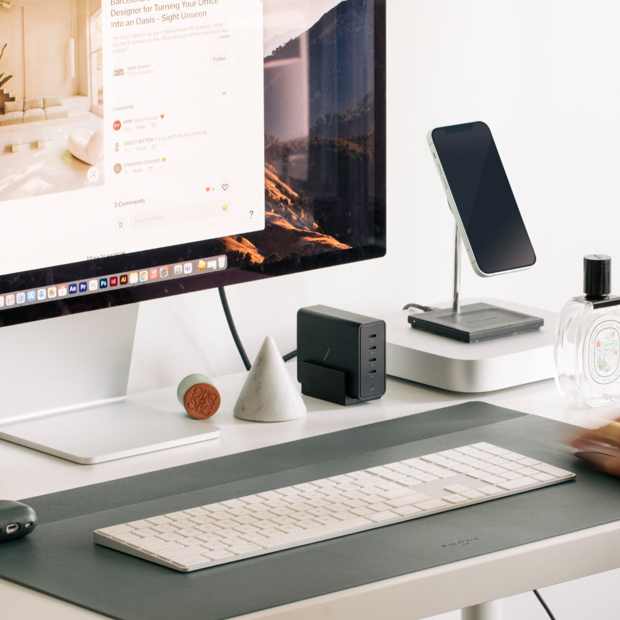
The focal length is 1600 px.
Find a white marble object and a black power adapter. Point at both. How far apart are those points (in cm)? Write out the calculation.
White marble object: pixel (269, 389), depth ≈ 138.7 cm
Black power adapter: pixel (340, 355), depth ≈ 143.3 cm
Difference in the image plane ≈ 6.9 cm
Depth difference = 143.3 − 138.7 = 4.6 cm
Straight-line distance = √(difference in the image plane² + depth difference²) = √(6.9² + 4.6²) = 8.3 cm
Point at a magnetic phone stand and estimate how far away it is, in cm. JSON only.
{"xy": [472, 315], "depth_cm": 155.3}
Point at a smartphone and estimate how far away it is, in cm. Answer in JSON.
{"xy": [481, 199], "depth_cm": 153.1}
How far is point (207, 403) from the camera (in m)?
1.389
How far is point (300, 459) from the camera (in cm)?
127.8
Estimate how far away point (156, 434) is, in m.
1.338
